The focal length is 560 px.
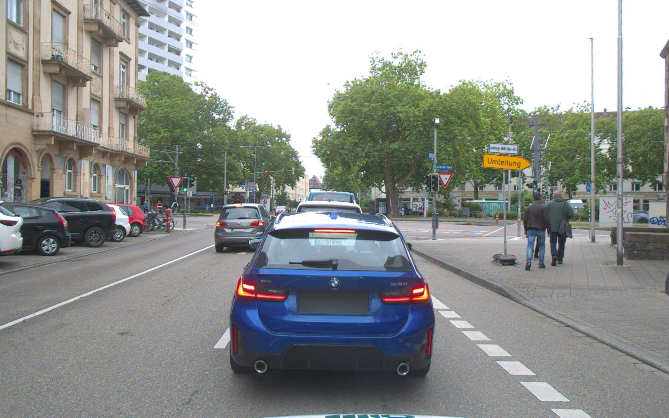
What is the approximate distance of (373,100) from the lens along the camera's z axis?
69.1 metres

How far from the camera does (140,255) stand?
18015 mm

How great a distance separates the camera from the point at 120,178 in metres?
40.4

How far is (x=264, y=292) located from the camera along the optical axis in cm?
434

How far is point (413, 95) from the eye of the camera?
7108cm

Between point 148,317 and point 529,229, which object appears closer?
point 148,317

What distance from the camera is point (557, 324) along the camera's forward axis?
7707 millimetres

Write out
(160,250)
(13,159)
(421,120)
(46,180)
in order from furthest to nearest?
(421,120), (46,180), (13,159), (160,250)

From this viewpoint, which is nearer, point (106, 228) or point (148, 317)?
point (148, 317)

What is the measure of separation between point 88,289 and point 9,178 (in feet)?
71.2

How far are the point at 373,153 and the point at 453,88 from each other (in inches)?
520

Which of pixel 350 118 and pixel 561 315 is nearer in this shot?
pixel 561 315

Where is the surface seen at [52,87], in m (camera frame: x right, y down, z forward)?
(-15.21, -5.97, 29.76)

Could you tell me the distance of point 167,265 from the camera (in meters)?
14.6

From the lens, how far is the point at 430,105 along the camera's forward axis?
67622 mm

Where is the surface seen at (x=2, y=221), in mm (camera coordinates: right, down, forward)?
(-8219, 367, 13710)

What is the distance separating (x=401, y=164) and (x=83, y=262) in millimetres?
58396

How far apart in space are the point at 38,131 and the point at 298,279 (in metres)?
28.3

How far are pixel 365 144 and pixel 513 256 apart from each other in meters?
54.3

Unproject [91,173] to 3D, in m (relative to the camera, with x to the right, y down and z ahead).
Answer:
(-15.35, -1.87, 34.73)

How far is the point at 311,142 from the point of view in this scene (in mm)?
73803

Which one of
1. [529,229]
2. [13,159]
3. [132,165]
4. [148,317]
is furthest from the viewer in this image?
[132,165]

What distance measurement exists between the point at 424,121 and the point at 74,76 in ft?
145
